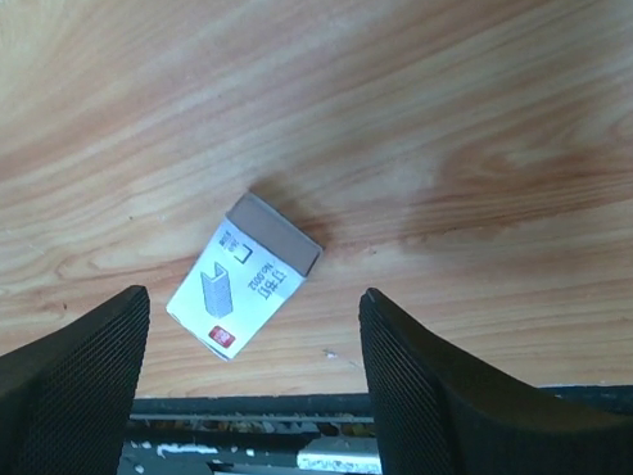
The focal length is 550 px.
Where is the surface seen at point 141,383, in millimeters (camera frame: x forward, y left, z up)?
(257, 83, -69)

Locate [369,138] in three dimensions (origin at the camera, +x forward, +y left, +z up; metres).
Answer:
(0.149, -0.014, 0.027)

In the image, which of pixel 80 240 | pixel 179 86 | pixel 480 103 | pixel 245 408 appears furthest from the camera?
pixel 245 408

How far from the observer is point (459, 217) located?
0.500 ft

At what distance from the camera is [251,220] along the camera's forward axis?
165mm

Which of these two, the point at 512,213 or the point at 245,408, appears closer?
the point at 512,213

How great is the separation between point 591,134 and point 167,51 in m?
0.113

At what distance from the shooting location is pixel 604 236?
141 millimetres

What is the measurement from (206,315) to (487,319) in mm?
90

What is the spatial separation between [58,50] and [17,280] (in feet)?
0.424

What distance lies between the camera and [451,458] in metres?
0.073

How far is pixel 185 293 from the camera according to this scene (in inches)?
7.30

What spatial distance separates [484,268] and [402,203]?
0.096ft

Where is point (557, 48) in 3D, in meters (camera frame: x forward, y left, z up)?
(0.122, -0.052, 0.041)

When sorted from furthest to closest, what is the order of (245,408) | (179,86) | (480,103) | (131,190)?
(245,408) → (131,190) → (179,86) → (480,103)

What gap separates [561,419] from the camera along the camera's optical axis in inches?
2.50

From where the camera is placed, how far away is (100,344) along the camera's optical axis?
102 mm

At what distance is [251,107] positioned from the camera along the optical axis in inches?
6.17

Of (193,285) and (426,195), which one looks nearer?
(426,195)

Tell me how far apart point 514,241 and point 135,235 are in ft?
0.433

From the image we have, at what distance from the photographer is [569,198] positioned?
139mm

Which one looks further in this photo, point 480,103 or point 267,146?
point 267,146

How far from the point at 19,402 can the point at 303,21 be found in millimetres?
108
